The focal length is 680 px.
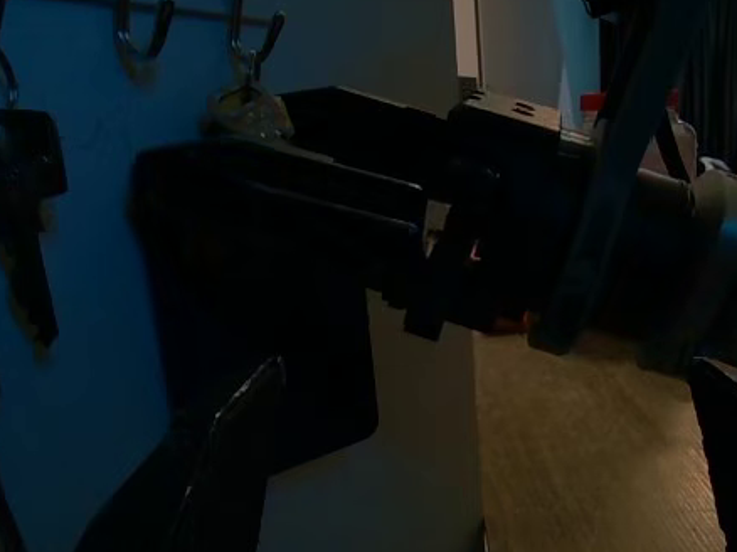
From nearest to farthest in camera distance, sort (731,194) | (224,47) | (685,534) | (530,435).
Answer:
(731,194)
(224,47)
(685,534)
(530,435)

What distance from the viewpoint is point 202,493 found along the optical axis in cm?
7.8

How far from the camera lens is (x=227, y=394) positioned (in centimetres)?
9.5

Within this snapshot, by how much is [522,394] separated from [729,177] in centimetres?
45.0

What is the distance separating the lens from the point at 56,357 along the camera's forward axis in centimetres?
17.4

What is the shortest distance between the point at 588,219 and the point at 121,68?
126mm

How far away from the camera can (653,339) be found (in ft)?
0.528

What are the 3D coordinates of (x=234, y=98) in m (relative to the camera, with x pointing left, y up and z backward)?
(0.039, 0.052, -0.206)

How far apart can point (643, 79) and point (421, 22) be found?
204 mm

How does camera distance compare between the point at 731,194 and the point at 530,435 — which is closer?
the point at 731,194

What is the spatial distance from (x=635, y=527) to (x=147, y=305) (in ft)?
1.075

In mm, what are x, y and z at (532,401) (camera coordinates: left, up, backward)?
(-143, -110, -572)

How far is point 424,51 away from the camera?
31.8 centimetres

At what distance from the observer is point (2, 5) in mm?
153

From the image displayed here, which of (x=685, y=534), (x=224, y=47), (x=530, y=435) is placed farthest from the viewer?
(x=530, y=435)

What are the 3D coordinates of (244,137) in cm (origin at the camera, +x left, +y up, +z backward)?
(3.4, 3.8, -19.3)

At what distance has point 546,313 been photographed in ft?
0.501

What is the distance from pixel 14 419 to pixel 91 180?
61 mm

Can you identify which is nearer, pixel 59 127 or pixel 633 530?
pixel 59 127

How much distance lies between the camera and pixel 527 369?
640mm

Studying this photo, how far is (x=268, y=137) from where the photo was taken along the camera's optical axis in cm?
19.7

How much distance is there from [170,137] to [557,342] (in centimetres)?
12.2

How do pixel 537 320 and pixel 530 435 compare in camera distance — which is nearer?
pixel 537 320
